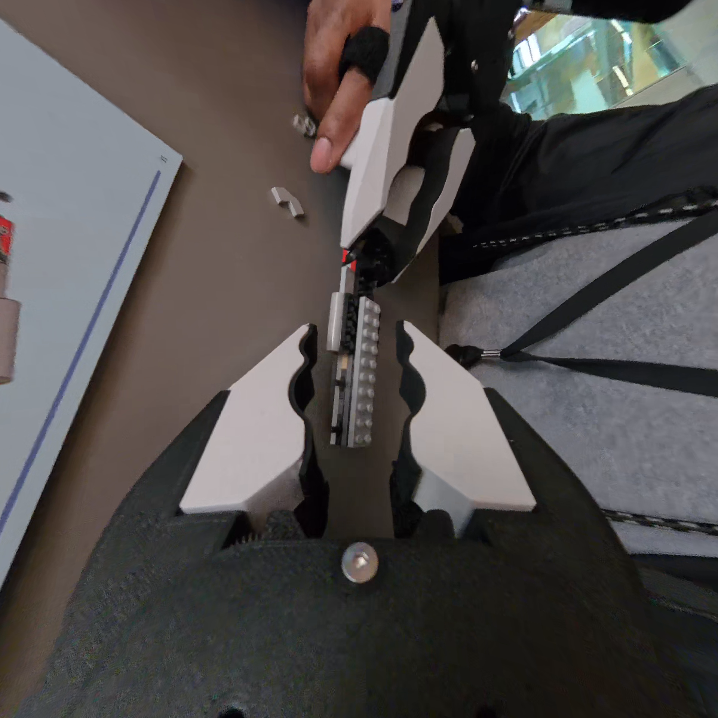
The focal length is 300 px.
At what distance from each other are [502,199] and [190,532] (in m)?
0.432

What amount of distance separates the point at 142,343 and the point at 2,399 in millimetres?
37

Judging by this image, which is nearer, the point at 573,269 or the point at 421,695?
the point at 421,695

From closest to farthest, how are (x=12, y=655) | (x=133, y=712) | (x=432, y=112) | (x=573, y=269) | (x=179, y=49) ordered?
(x=133, y=712) < (x=12, y=655) < (x=179, y=49) < (x=432, y=112) < (x=573, y=269)

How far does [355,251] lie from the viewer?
164mm

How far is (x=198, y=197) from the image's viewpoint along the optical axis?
5.33 inches

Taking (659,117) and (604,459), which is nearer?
(604,459)

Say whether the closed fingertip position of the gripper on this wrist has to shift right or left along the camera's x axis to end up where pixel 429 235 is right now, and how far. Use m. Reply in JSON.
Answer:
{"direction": "right", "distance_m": 0.044}

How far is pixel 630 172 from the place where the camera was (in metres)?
0.273

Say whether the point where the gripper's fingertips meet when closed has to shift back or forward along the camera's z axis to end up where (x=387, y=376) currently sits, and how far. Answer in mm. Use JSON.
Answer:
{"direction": "forward", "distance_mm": 71}

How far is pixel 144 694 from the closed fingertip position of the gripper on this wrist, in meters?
0.131

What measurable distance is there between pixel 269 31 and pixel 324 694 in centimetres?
31.2

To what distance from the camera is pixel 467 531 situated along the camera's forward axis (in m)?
0.065

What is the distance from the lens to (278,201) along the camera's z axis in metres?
0.172

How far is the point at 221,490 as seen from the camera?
6.5 cm

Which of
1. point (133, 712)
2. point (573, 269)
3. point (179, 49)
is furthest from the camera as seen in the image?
point (573, 269)

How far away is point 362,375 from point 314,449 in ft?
0.142

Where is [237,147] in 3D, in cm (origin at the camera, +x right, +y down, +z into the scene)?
(-6.4, -11.2, 16.0)

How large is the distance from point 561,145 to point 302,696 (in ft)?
1.507

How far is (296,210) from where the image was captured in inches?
7.07

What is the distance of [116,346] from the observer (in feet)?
0.332

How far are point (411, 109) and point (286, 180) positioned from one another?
81 millimetres

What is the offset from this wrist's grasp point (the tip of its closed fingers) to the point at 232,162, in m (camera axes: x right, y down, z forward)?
(-0.065, -0.085, 0.002)

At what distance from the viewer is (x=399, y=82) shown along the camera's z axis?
13.2 centimetres

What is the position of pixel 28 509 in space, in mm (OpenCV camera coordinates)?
(-85, 39, 78)

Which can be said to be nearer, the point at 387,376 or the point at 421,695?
the point at 421,695

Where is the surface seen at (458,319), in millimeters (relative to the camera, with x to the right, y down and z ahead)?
(100, -40, 305)
